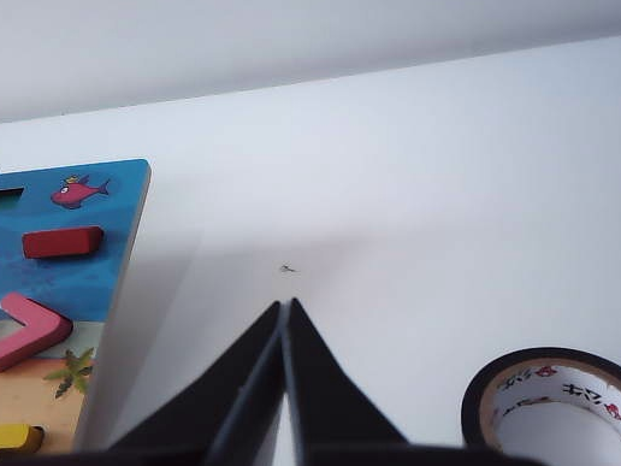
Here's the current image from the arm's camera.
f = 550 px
Operator: Checking: how far is the red bar at (x=60, y=242) from my camera right now? Answer in centimetres. Reply in plain English.
Robot: Close to 24.9 centimetres.
Operator: In terms of depth, which comes first from the camera: point (x=265, y=143) or point (x=561, y=330)? Reply in plain English.
Robot: Closer: point (x=561, y=330)
Operator: please estimate depth for point (x=379, y=71)
Answer in centimetres. Reply in plain English.
Robot: That's 50.5 centimetres.
Operator: How far back is point (x=129, y=24) relative to point (x=567, y=428), as seen by the camera? Answer in centimetres. Reply in plain English.
Robot: I'd say 33.0 centimetres.
Operator: Which object, point (x=450, y=51) or point (x=163, y=349), has more distance to the camera? Reply in plain English.
Robot: Point (x=450, y=51), it's more distant.
